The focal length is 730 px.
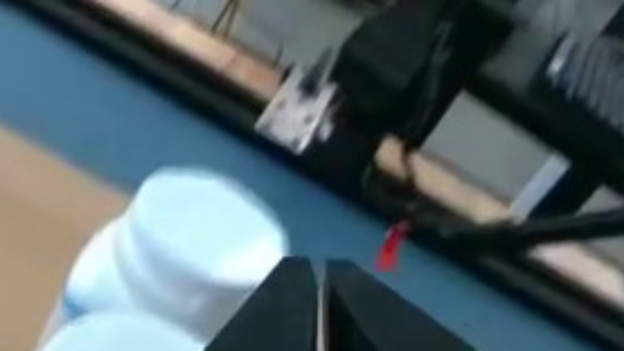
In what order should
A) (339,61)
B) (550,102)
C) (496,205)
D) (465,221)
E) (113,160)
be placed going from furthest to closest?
1. (550,102)
2. (496,205)
3. (465,221)
4. (339,61)
5. (113,160)

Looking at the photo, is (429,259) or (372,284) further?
(429,259)

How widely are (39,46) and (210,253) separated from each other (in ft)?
1.753

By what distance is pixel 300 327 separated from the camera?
0.080 metres

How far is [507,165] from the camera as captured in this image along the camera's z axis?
2.922m

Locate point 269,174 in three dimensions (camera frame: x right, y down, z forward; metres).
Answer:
(-0.040, -0.001, 0.657)

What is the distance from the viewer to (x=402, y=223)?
685 millimetres

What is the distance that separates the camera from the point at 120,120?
0.608m

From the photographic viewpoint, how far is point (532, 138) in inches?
41.11

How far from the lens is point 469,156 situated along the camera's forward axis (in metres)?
2.847

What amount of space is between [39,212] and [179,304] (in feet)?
0.396

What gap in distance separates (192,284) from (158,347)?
0.028m

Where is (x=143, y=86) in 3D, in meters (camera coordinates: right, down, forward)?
(-0.158, -0.082, 0.665)

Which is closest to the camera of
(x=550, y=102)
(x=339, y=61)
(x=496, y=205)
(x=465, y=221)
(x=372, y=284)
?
(x=372, y=284)

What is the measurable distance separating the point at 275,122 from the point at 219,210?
527 mm

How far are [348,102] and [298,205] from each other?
0.351ft

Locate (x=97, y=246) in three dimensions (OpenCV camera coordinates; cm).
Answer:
(-5.2, 1.7, 17.3)

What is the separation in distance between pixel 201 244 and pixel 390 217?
1.738 feet

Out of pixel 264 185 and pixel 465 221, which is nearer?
pixel 264 185

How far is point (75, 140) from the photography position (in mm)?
558

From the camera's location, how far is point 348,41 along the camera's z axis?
62.4 centimetres

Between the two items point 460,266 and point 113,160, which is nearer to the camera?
point 113,160

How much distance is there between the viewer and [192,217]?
171 mm
